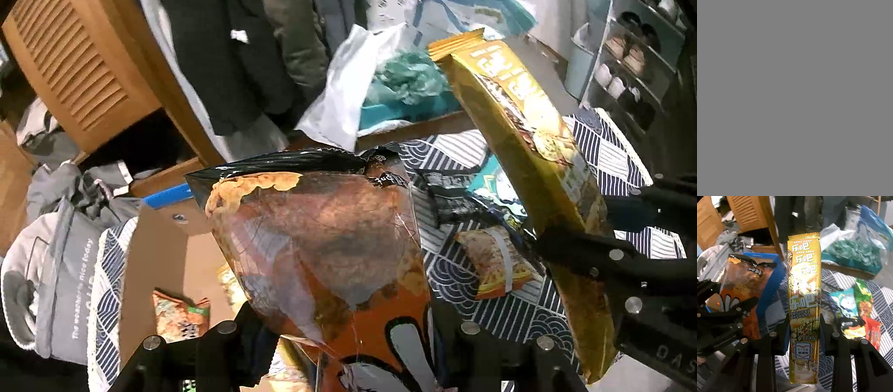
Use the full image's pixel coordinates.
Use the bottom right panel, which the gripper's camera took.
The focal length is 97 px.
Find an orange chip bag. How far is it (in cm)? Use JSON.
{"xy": [746, 284], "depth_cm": 12.4}
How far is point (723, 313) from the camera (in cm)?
8.6
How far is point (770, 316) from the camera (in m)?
0.306
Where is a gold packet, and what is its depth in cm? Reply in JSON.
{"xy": [804, 284], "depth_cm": 10.1}
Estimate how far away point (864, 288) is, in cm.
26.4
